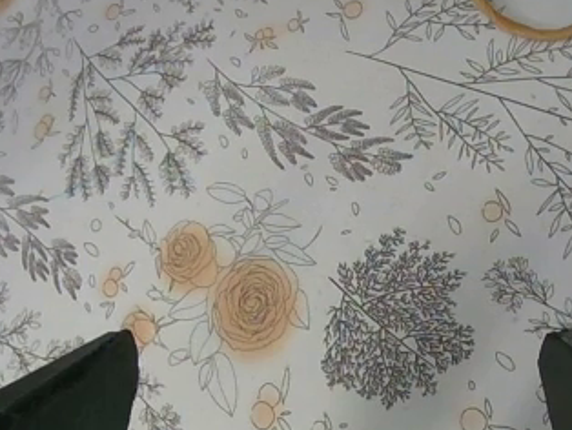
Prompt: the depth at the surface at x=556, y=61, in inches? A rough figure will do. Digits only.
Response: 10

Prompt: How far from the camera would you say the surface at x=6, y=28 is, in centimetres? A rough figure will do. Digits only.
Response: 41

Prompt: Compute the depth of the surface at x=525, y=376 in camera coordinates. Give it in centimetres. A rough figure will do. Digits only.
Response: 23

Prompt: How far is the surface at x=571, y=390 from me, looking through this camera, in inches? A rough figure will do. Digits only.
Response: 5

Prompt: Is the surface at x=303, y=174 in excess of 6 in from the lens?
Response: Yes.

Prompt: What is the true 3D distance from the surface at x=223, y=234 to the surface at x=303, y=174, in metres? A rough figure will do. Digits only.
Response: 0.04

